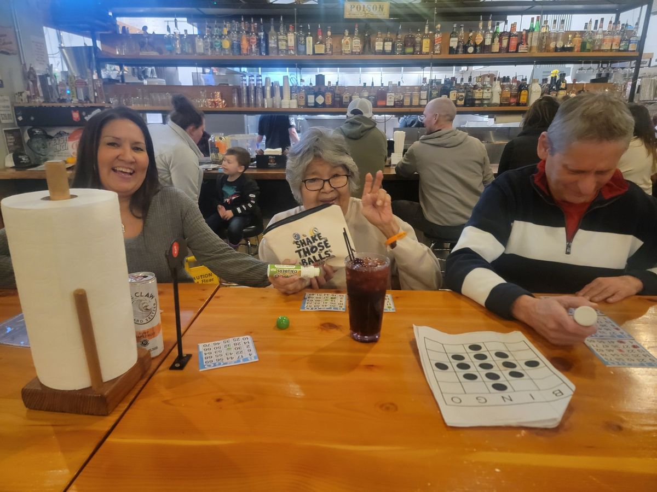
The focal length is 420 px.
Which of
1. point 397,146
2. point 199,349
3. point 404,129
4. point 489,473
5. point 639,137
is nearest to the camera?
point 489,473

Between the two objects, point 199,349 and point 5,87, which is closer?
point 199,349

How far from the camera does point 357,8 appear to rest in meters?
4.52

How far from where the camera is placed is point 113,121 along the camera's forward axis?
1615 millimetres

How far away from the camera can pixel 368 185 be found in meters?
1.46

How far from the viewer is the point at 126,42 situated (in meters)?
4.85

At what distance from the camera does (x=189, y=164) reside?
11.1 ft

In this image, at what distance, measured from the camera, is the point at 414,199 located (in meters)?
4.17

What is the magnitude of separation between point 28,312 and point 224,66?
16.1 feet

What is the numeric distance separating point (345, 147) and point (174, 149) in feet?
6.99

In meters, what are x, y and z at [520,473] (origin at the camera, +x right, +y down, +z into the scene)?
(0.29, 0.35, 0.64)

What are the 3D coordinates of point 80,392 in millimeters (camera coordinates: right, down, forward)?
(-455, 268, 768)

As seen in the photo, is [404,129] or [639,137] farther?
[404,129]

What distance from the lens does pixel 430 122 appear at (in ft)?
12.1

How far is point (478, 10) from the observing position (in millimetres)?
4641

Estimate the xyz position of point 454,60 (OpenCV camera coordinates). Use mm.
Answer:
(1391, -2058, 4641)

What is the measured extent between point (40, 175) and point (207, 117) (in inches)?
102

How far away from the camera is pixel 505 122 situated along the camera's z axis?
488 cm

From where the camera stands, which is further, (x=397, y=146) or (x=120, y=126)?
(x=397, y=146)

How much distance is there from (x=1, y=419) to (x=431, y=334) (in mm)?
891

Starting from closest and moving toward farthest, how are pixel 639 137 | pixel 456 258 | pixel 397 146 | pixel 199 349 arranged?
pixel 199 349 < pixel 456 258 < pixel 639 137 < pixel 397 146

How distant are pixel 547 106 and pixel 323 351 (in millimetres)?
2930

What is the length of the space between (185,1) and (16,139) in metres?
2.36
